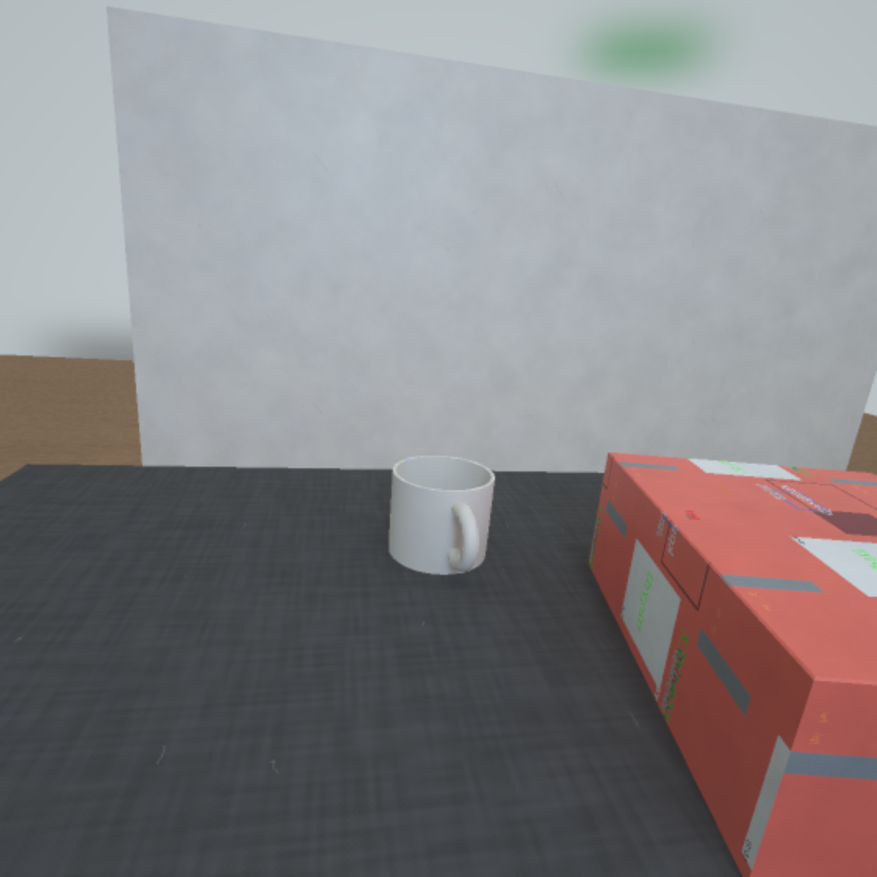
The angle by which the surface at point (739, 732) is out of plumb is 0°.
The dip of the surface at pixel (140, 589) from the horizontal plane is 0°.
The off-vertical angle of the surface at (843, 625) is 90°.
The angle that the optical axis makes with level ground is 17°.
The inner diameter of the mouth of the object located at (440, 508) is 0.068m.
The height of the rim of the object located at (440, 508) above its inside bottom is 0.057m.
